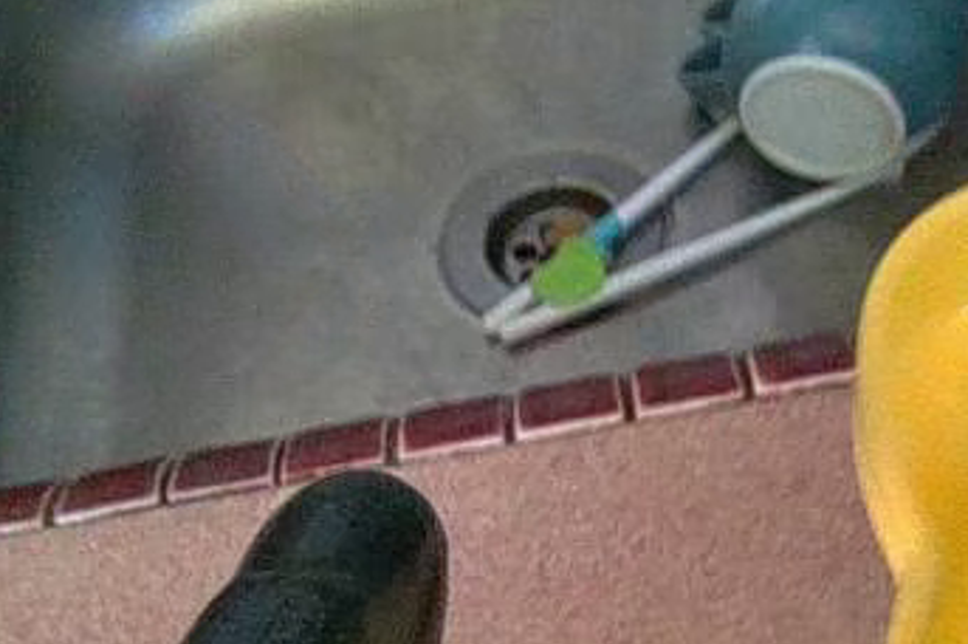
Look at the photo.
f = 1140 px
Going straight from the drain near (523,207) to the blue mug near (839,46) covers 5.2 in.
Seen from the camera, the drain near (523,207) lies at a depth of 16.4 in.
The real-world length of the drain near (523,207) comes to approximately 2.8 in.
